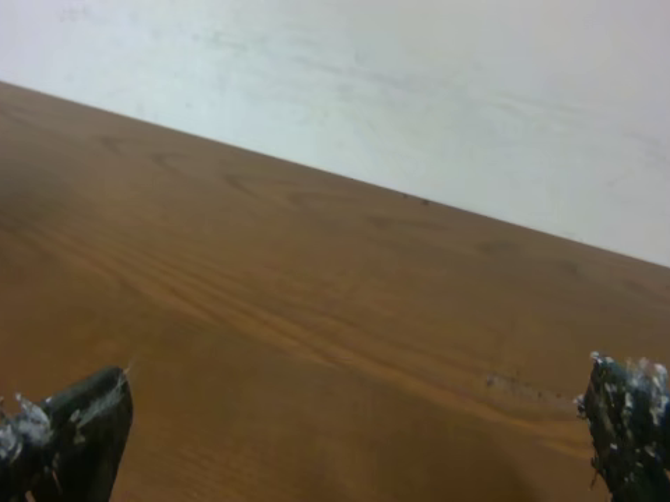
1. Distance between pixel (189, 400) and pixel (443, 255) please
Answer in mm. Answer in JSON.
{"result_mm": 306}
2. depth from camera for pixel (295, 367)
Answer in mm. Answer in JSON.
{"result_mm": 330}
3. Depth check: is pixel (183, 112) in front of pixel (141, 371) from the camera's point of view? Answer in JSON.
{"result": false}
